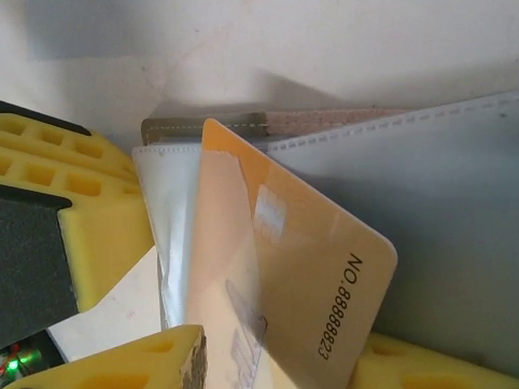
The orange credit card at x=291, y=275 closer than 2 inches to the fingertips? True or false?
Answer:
True.
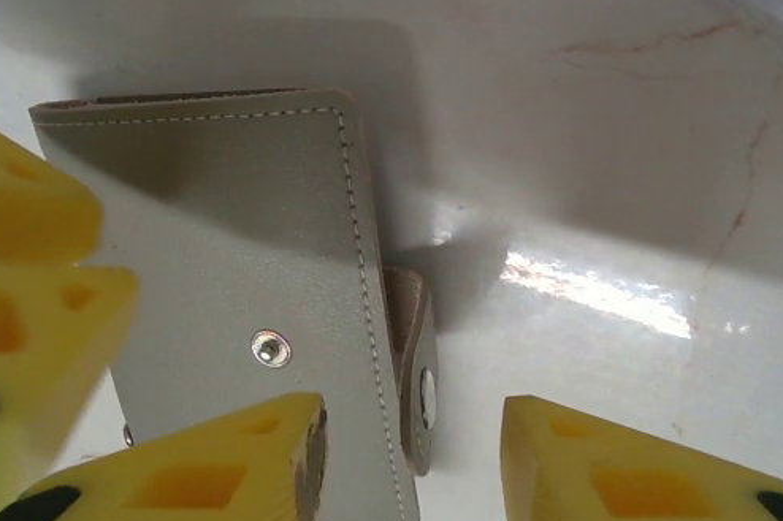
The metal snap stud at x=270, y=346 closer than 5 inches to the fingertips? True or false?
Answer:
True.
